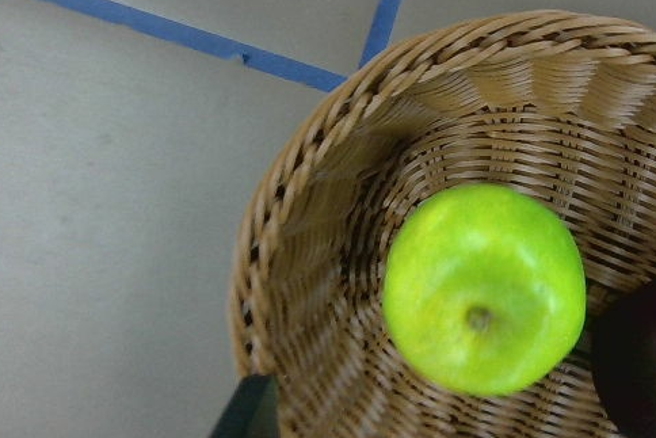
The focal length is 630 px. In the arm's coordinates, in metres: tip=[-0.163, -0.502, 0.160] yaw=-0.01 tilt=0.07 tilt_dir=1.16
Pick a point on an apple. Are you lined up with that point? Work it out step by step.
Apple: pixel (485, 284)
Going straight down, the gripper lands at: (445, 308)
Gap right in the image ≈ 0.015 m
Gap up in the image ≈ 0.008 m
Image right, in the arm's axes = (cos(yaw), sin(yaw)) = (cos(-0.01), sin(-0.01)) = (1.000, -0.010)
Image up, in the arm's axes = (-sin(yaw), cos(yaw)) = (0.010, 1.000)
Move = gap right · image right + gap up · image up = 0.015 · (1.000, -0.010) + 0.008 · (0.010, 1.000) = (0.015, 0.008) m
Goal = tip + move = (-0.163, -0.502) + (0.015, 0.008) = (-0.148, -0.494) m
Distance to move = √(0.015² + 0.008²) = 0.017 m
Lined up (within 0.02 m)? 0.017 < 0.02, so yes
